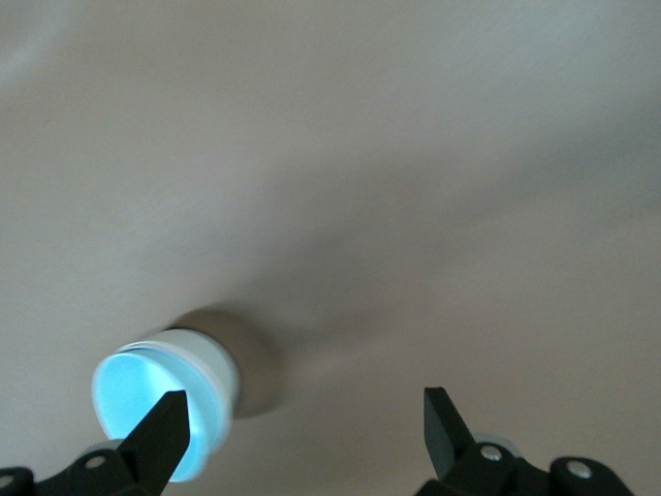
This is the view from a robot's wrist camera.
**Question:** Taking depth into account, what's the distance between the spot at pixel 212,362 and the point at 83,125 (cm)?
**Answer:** 23.3

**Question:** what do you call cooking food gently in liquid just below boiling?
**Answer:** simmering

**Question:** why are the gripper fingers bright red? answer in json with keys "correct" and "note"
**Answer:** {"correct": false, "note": "the gripper fingers are black, not red"}

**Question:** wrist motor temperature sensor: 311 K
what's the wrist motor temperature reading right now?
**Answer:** 311 K

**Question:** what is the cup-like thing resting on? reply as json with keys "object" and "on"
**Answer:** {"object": "cup-like thing", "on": "plain greyish surface"}

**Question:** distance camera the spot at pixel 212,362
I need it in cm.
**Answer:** 34.1

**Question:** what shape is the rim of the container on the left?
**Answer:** round, like a circle

